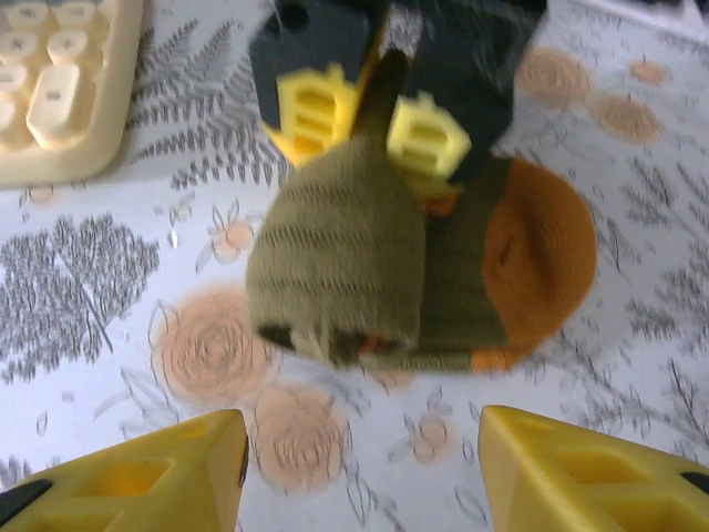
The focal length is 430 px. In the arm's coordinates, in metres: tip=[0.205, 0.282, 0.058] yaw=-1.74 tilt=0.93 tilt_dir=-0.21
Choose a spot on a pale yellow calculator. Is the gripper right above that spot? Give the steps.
Pale yellow calculator: at (70, 50)
Spot straight below the gripper: (355, 450)
Offset right in the picture ~ -0.111 m
Offset up in the picture ~ 0.143 m
Picture right, in the arm's axes = (cos(yaw), sin(yaw)) = (cos(-1.74), sin(-1.74)) = (-0.168, -0.986)
Picture up, in the arm's axes = (-sin(yaw), cos(yaw)) = (0.986, -0.168)
Move = offset right * picture right + offset up * picture up = -0.111 * (-0.168, -0.986) + 0.143 * (0.986, -0.168) = (0.160, 0.085) m
Goal = tip + move = (0.205, 0.282) + (0.160, 0.085) = (0.365, 0.367) m
Distance to move = sqrt(0.160**2 + 0.085**2) = 0.181 m
Lined up (within 0.02 m)? 0.181 >= 0.02, so no
